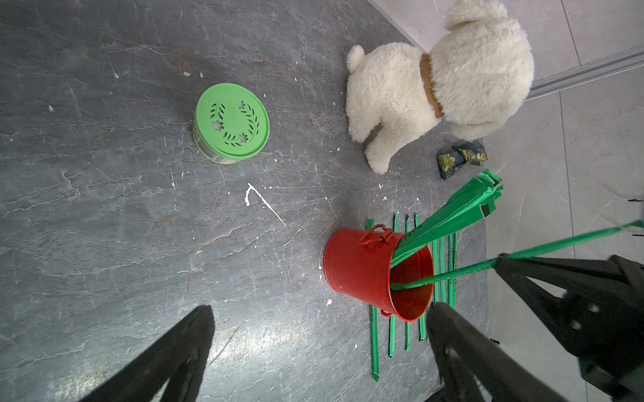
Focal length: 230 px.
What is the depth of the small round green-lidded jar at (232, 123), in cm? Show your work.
True size ≈ 6.7 cm
Edges: (194, 120), (269, 127)
Apparent size = √((269 − 194)² + (127 − 120)²) = 75 px
Distance from the camera = focal length × true size / apparent size = 230 × 6.7 / 75 = 20.5 cm
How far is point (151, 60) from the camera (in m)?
0.220
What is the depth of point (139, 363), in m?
0.063
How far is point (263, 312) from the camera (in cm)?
26.7
